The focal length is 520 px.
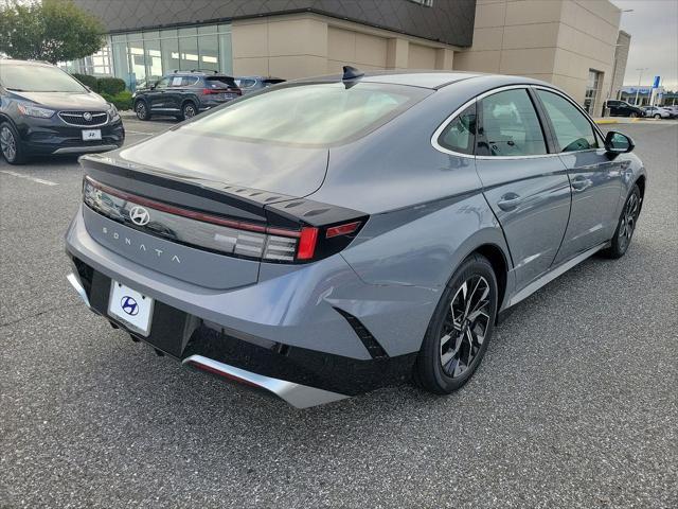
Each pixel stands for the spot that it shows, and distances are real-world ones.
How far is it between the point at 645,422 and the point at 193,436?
6.64ft

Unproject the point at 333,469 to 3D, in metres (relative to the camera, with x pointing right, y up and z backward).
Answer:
(-0.02, -0.84, -2.06)

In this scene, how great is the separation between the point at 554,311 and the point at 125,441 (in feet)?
9.22

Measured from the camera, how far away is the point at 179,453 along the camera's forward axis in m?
2.12

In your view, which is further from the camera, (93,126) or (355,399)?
(93,126)

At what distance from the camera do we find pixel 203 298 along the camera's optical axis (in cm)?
193

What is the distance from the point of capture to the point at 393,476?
2029mm

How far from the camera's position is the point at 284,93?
302cm

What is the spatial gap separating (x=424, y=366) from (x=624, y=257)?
349 cm

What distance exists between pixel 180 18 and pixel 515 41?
60.6 feet

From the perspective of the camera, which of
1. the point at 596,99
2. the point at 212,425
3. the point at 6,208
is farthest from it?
the point at 596,99

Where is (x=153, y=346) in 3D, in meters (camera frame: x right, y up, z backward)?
(-0.76, -0.37, -2.14)

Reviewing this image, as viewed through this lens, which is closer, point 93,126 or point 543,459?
point 543,459

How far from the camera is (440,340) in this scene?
2.37m

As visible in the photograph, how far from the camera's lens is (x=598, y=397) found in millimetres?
2596

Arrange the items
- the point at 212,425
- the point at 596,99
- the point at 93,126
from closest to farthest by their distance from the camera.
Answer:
the point at 212,425 → the point at 93,126 → the point at 596,99

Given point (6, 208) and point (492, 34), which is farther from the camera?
point (492, 34)

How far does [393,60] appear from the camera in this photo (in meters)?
26.2

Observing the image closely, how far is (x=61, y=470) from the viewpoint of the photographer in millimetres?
1996

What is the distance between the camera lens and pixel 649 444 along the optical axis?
2.24m

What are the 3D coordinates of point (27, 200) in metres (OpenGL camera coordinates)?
(-3.67, 0.63, -6.17)

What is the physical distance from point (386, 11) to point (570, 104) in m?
23.3

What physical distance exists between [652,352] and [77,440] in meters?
3.05
